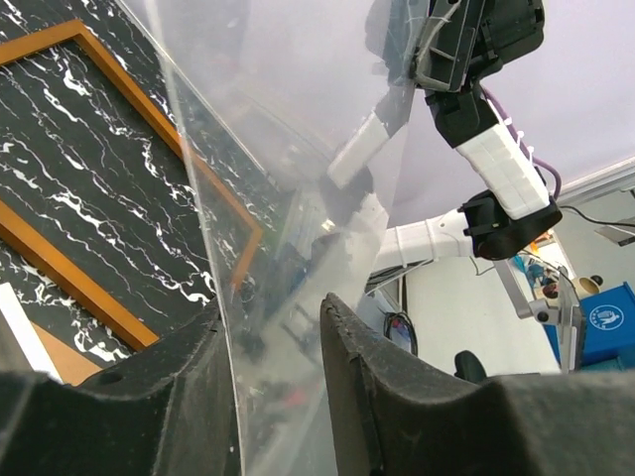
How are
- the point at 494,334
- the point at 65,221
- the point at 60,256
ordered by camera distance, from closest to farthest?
the point at 60,256 → the point at 65,221 → the point at 494,334

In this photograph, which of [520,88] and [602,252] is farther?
[602,252]

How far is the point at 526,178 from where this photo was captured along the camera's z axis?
56.1cm

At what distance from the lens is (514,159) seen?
53.8cm

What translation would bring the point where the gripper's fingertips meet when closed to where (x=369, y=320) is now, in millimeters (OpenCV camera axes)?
(137, 180, 894)

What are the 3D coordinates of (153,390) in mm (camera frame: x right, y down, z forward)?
(-23, 22, 59)

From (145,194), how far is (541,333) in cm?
273.3

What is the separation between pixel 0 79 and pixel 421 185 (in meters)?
0.78

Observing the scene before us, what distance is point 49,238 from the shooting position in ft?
1.47

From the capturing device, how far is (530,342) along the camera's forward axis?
2692 mm

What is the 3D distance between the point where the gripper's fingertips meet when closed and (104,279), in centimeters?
41.4

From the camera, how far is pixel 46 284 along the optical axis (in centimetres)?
42.5

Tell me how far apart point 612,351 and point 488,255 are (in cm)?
221.6

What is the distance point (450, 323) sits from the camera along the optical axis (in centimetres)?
311.1

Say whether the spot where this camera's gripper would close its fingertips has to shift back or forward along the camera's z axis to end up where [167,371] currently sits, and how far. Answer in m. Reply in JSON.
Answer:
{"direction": "back", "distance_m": 0.074}

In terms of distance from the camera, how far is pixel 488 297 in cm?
311.7

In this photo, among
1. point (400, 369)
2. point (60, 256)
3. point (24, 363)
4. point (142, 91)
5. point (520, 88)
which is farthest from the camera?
point (520, 88)

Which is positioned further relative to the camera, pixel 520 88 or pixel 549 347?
pixel 549 347

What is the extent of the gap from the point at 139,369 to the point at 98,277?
1.523ft

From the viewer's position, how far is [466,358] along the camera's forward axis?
7.231 ft

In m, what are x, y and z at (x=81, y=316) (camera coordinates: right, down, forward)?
(-0.255, 0.085, 0.444)

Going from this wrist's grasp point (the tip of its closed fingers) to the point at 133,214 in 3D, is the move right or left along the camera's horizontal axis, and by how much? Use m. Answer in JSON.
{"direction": "left", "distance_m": 0.235}

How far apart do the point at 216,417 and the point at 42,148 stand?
52.0 centimetres

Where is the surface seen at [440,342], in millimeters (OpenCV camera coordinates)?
(840, 722, 3018)

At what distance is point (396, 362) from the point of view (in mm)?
83

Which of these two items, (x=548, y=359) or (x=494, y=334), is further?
(x=494, y=334)

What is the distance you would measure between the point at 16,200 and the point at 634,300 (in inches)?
115.42
